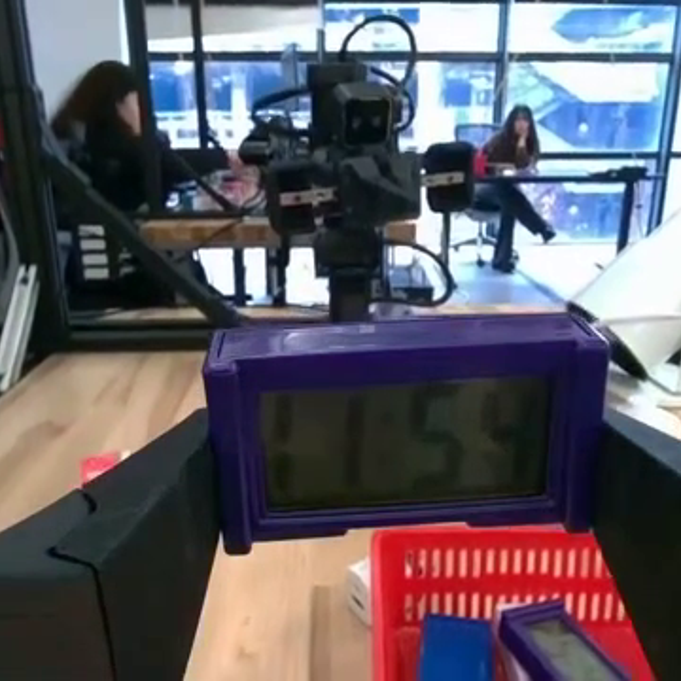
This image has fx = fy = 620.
Before grasping, the arm should get the red basket seen at (458, 570) into the image centre. Should the camera yaw right or left?
right
Gust hitting the red basket seen at (458, 570) on its centre-facing side: would it move left or right in the photo?
right
